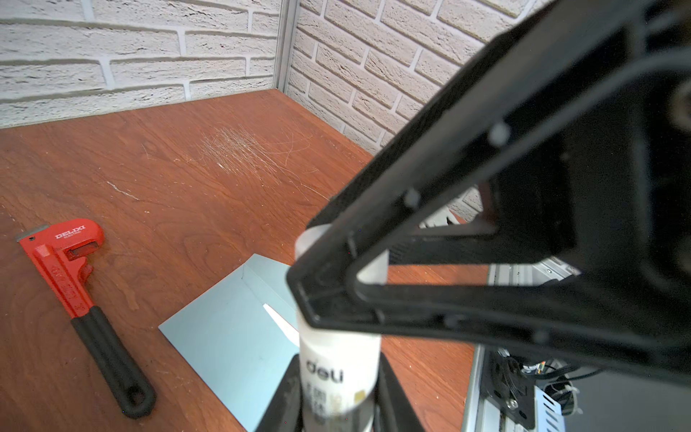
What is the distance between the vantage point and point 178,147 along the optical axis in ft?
1.429

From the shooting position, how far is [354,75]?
2.093ft

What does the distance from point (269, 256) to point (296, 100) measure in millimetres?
586

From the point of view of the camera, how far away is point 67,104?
0.414m

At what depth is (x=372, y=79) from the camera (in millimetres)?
619

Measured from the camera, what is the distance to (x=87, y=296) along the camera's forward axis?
23.8cm

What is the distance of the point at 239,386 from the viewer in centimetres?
24.7

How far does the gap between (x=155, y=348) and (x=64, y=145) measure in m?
0.339

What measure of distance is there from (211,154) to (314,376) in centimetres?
47.5

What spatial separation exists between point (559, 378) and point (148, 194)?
0.677 metres

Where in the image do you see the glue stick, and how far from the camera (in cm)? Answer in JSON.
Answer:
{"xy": [338, 359], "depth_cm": 6.5}

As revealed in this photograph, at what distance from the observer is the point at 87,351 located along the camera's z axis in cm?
22.6

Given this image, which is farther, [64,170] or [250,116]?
[250,116]

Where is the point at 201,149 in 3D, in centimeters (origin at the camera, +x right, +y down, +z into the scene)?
(-25.5, -13.1, 45.1)

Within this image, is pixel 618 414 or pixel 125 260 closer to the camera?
pixel 125 260

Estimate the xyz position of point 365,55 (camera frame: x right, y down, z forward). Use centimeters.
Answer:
(6.4, -39.3, 60.1)

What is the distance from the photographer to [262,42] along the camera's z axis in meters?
0.649

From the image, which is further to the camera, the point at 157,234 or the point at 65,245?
the point at 157,234
